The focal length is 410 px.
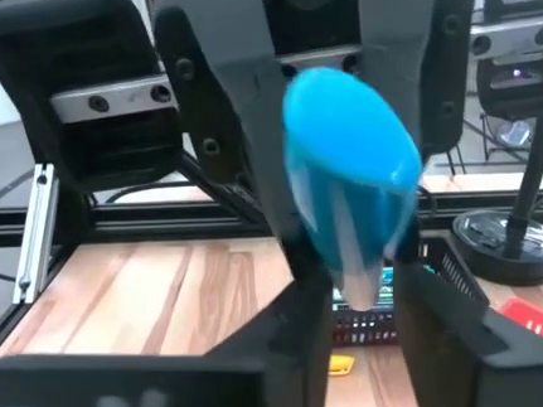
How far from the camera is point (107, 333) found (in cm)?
39.4

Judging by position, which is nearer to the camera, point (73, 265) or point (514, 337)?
point (514, 337)

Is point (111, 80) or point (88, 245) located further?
point (88, 245)

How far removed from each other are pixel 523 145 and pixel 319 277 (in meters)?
3.388

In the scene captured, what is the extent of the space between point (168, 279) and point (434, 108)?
396mm

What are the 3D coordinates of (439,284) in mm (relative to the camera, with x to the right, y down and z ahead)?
(35, 17, 82)

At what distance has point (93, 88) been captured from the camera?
135mm

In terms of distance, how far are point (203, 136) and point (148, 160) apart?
0.035m

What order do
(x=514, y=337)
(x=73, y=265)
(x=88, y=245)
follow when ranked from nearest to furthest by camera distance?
(x=514, y=337), (x=73, y=265), (x=88, y=245)

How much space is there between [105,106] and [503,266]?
420 mm

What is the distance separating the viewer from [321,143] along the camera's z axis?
63mm

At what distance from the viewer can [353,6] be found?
0.117m

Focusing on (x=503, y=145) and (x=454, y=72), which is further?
(x=503, y=145)

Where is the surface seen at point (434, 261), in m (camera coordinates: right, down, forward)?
(0.171, 0.061, 0.412)

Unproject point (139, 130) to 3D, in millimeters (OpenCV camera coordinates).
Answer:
(-46, -26, 150)

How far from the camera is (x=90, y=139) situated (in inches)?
5.94

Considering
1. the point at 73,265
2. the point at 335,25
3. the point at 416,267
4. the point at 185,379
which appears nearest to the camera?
the point at 185,379

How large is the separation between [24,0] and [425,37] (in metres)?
0.109

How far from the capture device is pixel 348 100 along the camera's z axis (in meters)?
0.068

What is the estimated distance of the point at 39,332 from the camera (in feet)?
1.320

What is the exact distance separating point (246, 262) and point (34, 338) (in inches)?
8.19

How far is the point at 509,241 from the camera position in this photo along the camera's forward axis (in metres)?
0.439

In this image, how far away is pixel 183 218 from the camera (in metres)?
0.563
